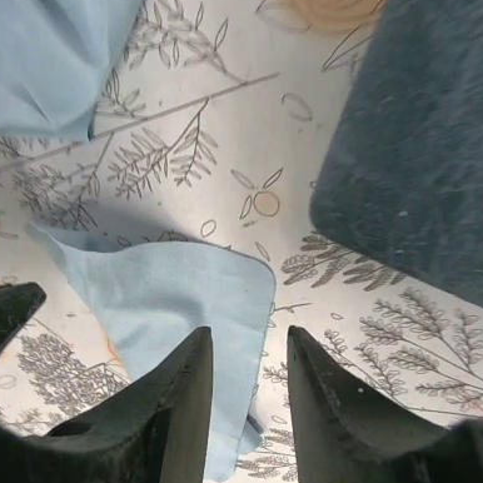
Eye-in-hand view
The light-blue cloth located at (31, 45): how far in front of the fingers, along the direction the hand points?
around 7.4 centimeters

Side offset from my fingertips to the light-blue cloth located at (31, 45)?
left: 6.8 centimeters

